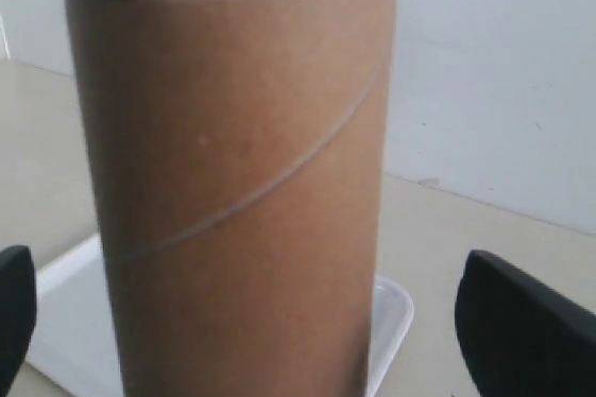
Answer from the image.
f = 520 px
I need the cardboard tube at (233,108) at the white tray at (72,349). Do I move it left or right in the picture? Answer: left
Answer down or up: on screen, which way is the white tray at (72,349) from the cardboard tube at (233,108)? Answer: down
From the camera's point of view, does the white tray at (72,349) need to move closer or farther to get to the cardboard tube at (233,108)? Answer: closer
